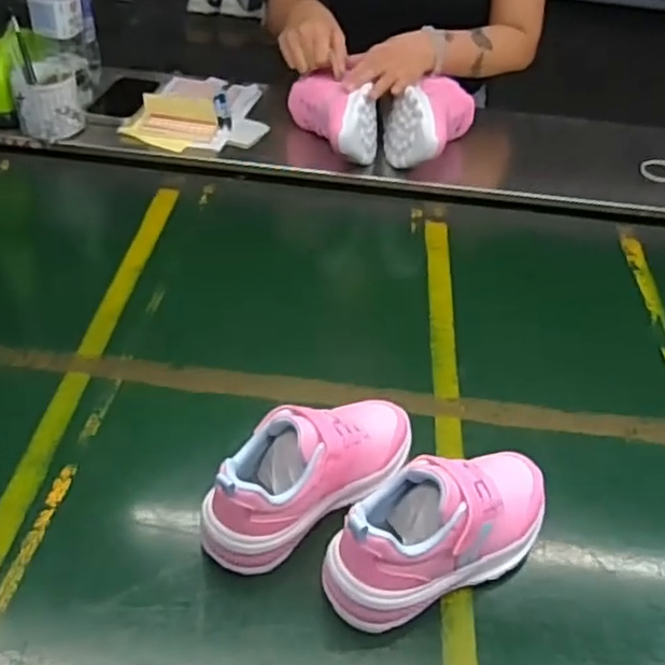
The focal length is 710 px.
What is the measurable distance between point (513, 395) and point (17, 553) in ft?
2.410

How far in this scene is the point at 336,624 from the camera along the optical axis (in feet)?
1.708

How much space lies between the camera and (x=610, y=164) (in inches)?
47.83

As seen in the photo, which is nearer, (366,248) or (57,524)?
(57,524)

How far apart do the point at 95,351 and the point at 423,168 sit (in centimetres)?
56.1

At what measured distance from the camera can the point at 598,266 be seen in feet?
3.290

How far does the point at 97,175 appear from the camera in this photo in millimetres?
1085

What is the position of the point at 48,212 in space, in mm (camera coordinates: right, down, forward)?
(-419, -177, 1051)

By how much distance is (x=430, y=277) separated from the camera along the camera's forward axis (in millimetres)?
845

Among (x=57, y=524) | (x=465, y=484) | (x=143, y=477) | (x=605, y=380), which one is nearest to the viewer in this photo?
(x=465, y=484)

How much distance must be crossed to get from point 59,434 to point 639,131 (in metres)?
1.031

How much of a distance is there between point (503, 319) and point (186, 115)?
1.819 feet

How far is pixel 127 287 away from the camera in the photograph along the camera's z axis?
2.566 ft

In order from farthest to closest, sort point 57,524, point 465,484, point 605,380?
1. point 605,380
2. point 57,524
3. point 465,484

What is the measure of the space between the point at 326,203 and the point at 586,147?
504 mm

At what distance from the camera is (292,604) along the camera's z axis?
1.734 feet

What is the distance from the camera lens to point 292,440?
535mm

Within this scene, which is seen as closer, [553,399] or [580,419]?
[580,419]

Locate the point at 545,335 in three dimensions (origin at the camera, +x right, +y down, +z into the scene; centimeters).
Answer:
(31.2, 0.4, 104.5)

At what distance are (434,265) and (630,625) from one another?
0.456m

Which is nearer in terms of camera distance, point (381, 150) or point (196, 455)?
point (196, 455)

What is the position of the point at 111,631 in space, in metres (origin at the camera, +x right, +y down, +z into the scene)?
(-0.156, 0.211, 0.502)

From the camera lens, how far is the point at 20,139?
963mm
